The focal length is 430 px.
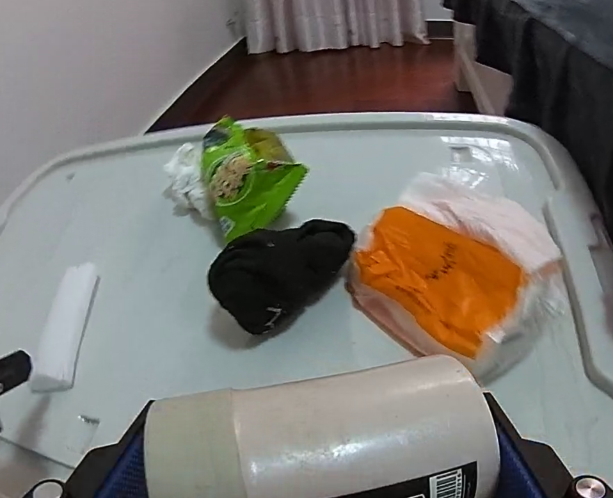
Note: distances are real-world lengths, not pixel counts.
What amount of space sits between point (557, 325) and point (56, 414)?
32.3 centimetres

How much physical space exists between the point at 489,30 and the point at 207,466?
2.382 ft

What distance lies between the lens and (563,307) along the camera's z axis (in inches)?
9.07

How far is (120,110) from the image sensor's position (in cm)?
112.9

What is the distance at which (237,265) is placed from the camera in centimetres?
23.3

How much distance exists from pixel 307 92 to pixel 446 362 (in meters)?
1.567

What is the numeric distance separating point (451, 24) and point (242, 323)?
6.759 feet

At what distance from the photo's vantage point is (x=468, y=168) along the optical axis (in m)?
0.350

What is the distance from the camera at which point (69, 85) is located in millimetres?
910

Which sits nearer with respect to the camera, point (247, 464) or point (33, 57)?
point (247, 464)

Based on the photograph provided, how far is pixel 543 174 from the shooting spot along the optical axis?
0.332m

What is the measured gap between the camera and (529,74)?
435mm

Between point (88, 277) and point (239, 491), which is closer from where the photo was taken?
point (239, 491)

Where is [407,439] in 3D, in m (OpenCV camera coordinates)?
(0.021, 0.040, 0.083)

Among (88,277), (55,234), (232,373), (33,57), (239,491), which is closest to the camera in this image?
(239,491)

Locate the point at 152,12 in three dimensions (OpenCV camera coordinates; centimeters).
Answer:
(-51.9, -81.0, 121.9)

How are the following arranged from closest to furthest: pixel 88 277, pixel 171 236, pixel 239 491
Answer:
pixel 239 491, pixel 88 277, pixel 171 236

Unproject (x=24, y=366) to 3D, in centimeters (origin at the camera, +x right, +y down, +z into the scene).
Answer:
(-16.3, 6.3, 20.1)

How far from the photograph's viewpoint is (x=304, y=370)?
0.232 m

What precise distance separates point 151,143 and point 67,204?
0.126m

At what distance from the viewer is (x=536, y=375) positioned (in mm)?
201

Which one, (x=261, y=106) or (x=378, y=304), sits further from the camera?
(x=261, y=106)

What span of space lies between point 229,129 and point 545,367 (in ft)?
0.968
